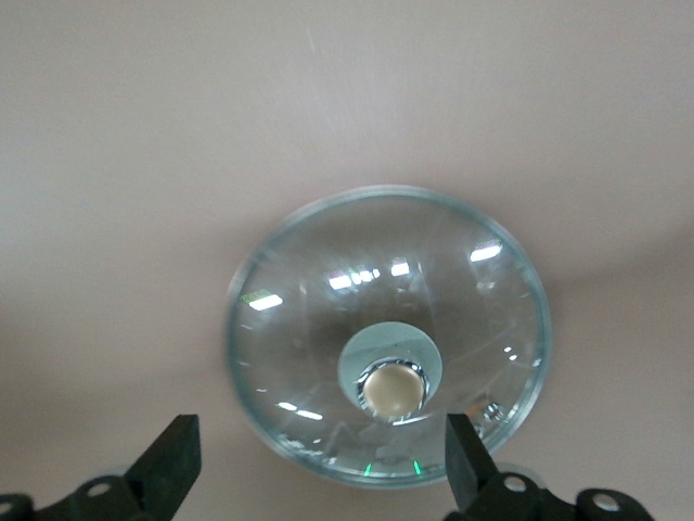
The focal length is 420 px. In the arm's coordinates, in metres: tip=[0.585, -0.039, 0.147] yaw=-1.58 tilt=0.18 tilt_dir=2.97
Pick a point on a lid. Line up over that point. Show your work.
Lid: pixel (325, 326)
Spot straight below the gripper: (341, 297)
Gap right in the image: about -0.013 m
Gap up in the image: about -0.022 m
Image right, in the arm's axes = (cos(yaw), sin(yaw)) = (cos(-1.58), sin(-1.58)) = (-0.009, -1.000)
Image up, in the arm's axes = (-sin(yaw), cos(yaw)) = (1.000, -0.009)
Move = gap right * image right + gap up * image up = -0.013 * (-0.009, -1.000) + (-0.022) * (1.000, -0.009) = (-0.022, 0.013) m
New position = tip + move = (0.585, -0.039) + (-0.022, 0.013) = (0.563, -0.026) m
Length of the move = sqrt((-0.022)^2 + 0.013^2) = 0.026 m
Lined up to begin with (within 0.02 m)? 0.026 >= 0.02, so no
